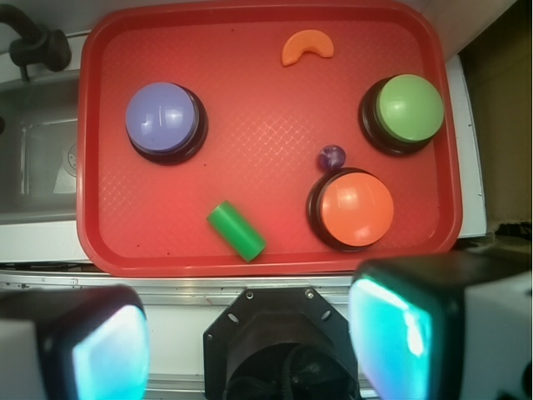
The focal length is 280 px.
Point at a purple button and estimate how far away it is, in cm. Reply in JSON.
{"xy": [162, 120], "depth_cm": 26.9}
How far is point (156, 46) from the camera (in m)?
0.309
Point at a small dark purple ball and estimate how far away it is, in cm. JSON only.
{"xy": [332, 155], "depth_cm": 27.4}
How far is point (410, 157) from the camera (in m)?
0.301
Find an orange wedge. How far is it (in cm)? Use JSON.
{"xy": [306, 46], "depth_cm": 30.3}
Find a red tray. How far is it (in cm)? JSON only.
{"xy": [100, 249], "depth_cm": 28.5}
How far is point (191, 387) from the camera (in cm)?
28.1
